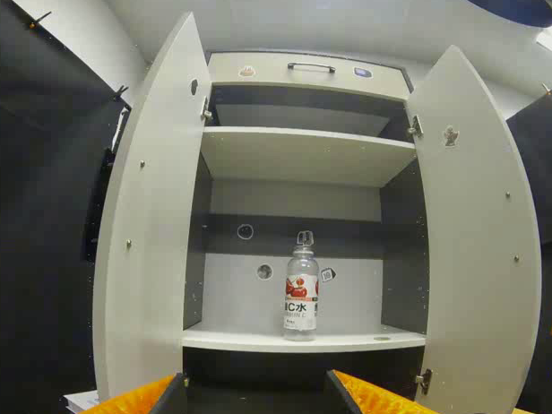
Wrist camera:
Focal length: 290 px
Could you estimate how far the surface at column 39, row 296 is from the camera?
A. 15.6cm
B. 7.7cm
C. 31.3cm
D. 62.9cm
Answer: D. 62.9cm
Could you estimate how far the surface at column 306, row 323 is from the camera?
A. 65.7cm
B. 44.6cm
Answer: B. 44.6cm
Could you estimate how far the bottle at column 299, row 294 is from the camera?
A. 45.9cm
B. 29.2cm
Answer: A. 45.9cm
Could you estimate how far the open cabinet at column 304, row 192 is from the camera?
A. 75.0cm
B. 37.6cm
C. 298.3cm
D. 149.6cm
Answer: A. 75.0cm
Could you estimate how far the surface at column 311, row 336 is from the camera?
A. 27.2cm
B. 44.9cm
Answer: B. 44.9cm
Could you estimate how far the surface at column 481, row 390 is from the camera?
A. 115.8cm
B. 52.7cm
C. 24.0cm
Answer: C. 24.0cm
